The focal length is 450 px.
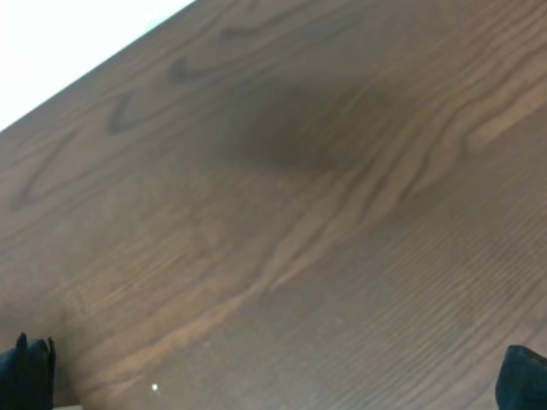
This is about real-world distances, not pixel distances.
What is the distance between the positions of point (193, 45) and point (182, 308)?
0.305 m

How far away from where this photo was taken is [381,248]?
16.06 inches

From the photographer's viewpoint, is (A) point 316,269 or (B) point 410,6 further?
(B) point 410,6

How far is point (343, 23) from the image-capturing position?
501mm

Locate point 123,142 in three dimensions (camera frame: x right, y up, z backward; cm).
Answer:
(-16.7, 6.9, -50.6)

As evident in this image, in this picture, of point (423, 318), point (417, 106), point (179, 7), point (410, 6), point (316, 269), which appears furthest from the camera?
point (179, 7)

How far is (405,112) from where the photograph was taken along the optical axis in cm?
45.0

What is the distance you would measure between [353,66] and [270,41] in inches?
4.03

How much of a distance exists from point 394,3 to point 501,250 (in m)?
0.289

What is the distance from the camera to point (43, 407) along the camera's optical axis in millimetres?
92

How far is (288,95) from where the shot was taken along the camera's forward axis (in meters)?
0.484

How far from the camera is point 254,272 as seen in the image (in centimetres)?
42.5

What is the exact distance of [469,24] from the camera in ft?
1.538

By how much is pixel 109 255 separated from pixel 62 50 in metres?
0.246

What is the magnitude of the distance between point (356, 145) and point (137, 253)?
24.4cm

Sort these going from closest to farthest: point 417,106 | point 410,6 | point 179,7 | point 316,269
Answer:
point 316,269
point 417,106
point 410,6
point 179,7

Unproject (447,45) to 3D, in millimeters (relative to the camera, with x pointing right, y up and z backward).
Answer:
(178, 164, -465)

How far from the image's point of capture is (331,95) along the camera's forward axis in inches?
18.63

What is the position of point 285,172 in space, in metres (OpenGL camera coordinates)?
(0.012, 0.032, -0.453)

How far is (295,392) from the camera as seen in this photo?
38.1 centimetres

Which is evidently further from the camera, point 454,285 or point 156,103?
point 156,103

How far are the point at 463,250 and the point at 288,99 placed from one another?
0.758ft

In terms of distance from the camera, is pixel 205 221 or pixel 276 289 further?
pixel 205 221
